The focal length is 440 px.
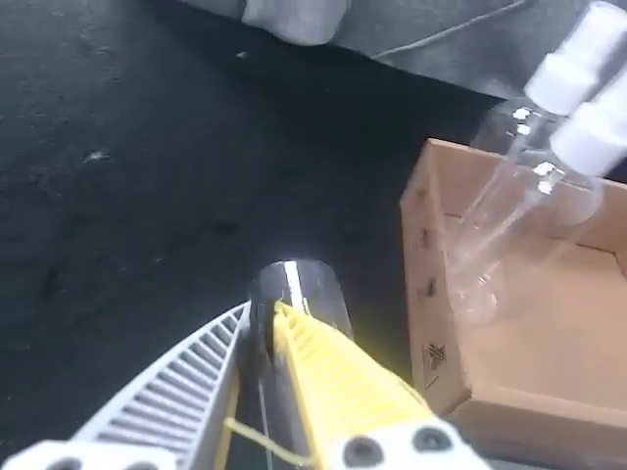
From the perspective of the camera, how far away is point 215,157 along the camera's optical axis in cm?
29.7

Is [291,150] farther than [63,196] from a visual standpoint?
Yes

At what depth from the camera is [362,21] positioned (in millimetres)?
392

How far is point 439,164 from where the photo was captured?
26.9 centimetres

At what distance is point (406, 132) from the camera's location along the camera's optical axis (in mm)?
360

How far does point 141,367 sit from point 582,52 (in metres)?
0.24

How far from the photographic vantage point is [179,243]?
246 mm

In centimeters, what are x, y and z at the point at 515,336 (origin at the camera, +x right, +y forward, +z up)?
(11.8, 24.8, -5.9)

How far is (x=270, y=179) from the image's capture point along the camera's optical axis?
0.964 ft

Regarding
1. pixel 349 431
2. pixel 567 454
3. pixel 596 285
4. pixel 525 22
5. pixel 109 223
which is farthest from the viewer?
pixel 525 22

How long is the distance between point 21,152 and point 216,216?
122 millimetres

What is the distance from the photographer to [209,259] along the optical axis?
0.24m

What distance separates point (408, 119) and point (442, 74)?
83 millimetres

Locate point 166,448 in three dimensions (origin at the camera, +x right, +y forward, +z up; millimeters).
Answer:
(-25, 80, -39)

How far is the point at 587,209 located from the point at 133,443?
19.3 centimetres

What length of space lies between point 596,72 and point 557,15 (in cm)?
19.1

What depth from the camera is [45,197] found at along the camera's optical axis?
9.79 inches

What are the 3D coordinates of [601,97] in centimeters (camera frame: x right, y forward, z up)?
(11.0, 16.4, 4.9)

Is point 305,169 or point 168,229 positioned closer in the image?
point 168,229

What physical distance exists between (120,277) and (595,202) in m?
0.22

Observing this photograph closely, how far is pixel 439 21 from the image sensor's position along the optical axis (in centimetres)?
37.4

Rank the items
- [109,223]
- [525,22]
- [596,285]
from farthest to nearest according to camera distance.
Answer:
[525,22] → [596,285] → [109,223]

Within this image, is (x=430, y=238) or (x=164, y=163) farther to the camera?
(x=164, y=163)
